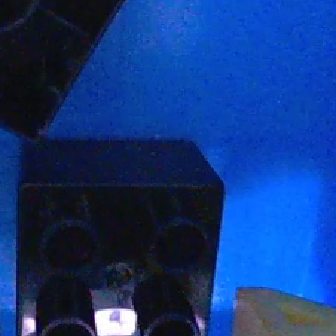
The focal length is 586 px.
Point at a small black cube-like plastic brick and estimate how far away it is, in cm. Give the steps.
Pixel: (119, 244)
Edge pixels: (17, 252), (217, 252)
Span in the image = 217 - 17 = 200 px
True span ≈ 3.2 cm
Depth = focal length * true span / span in the image = 586 * 3.2 / 200 = 9.4 cm
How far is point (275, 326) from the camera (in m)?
0.075
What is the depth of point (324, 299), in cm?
11.2
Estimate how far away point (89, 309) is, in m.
0.090
